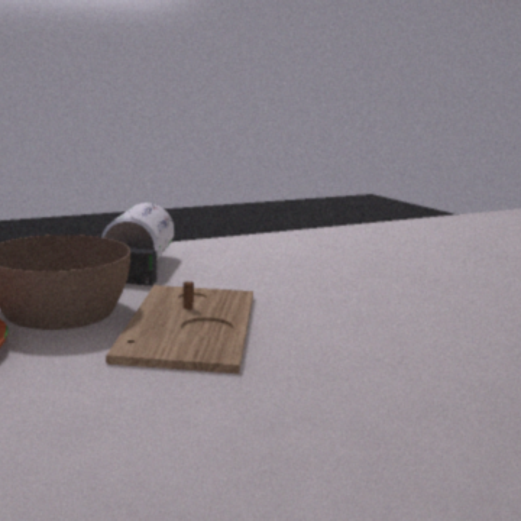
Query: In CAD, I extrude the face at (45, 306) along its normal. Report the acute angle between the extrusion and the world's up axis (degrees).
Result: 72
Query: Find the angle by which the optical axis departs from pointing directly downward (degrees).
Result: 75
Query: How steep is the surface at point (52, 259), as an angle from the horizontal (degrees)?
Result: 76
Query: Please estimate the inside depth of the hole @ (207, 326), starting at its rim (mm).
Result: 4
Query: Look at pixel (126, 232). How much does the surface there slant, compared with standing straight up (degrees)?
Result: 0
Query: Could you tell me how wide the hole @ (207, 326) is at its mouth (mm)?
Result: 51
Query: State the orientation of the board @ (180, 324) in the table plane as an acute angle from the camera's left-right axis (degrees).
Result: 87
